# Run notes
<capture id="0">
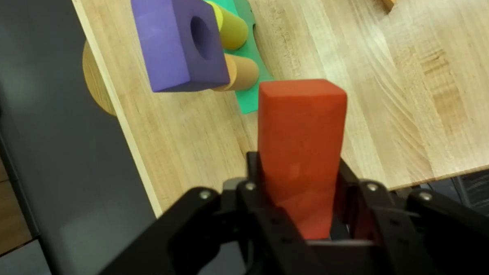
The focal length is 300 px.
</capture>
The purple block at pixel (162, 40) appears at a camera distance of 223 millimetres.
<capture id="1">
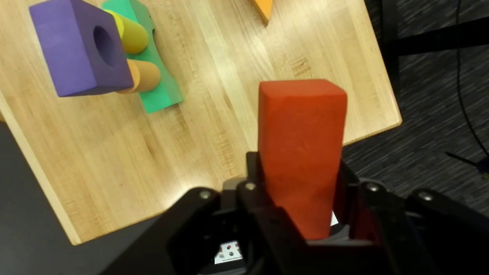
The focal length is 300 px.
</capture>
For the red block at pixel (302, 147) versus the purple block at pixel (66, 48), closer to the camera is the red block.
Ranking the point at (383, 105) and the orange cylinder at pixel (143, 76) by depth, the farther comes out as the point at (383, 105).
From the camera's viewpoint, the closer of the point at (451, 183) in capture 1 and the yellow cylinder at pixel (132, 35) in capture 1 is the yellow cylinder at pixel (132, 35) in capture 1.
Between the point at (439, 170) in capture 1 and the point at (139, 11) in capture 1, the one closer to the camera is the point at (139, 11) in capture 1.
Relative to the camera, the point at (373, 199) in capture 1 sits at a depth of 116 millimetres.
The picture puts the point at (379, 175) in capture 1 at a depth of 1457 millimetres.
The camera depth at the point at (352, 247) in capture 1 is 93 millimetres.
